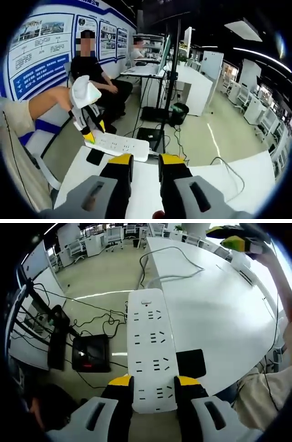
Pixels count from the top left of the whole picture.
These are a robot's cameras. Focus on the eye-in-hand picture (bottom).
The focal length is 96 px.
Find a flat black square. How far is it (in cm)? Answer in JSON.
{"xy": [191, 363], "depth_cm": 14.6}
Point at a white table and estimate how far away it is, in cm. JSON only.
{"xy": [219, 314], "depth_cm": 21.3}
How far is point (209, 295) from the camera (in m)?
0.24
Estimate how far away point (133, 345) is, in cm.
14.2
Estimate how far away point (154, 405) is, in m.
0.10
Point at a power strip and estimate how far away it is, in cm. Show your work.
Location: (151, 353)
Opposite edges: (127, 353), (174, 348)
Size in the image = √((174 − 127)² + (353 − 348)²) = 47 px
True size ≈ 7.2 cm
Depth = focal length × true size ÷ size in the image = 96 × 7.2 ÷ 47 = 14.7 cm
